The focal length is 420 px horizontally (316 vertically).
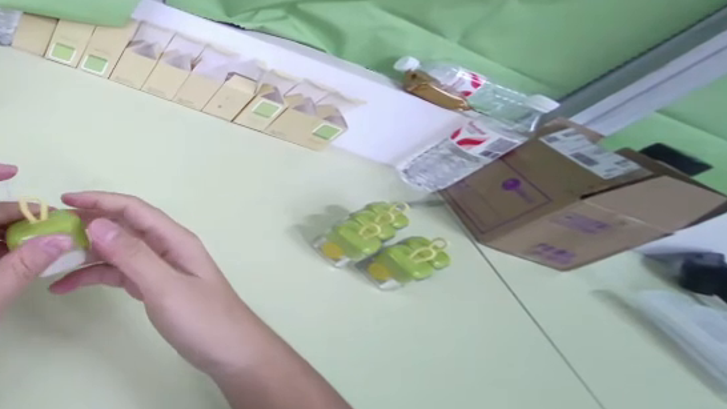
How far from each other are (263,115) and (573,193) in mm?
385

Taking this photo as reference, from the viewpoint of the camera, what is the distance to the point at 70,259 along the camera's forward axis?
201 mm

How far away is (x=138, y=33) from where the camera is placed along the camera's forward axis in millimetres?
500

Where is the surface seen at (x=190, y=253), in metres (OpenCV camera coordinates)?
(-0.085, 0.040, 0.233)

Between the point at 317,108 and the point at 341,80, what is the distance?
2.51 inches

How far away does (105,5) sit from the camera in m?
0.411

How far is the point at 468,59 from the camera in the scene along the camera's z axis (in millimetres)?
837

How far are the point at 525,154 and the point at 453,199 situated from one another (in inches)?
4.92

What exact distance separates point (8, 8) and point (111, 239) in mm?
473

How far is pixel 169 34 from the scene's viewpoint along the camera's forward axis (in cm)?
51.9

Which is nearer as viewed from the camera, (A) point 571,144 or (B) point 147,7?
(B) point 147,7

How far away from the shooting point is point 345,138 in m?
0.768

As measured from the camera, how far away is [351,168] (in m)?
0.763

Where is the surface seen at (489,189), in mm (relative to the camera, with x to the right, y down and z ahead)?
(162, -36, 802)

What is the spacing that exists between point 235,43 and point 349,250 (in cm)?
37.9

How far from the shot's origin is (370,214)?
0.546 meters

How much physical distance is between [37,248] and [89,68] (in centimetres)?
46.8

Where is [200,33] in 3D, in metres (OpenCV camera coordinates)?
(-0.186, -0.307, 0.531)

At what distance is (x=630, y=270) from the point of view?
1.046 meters
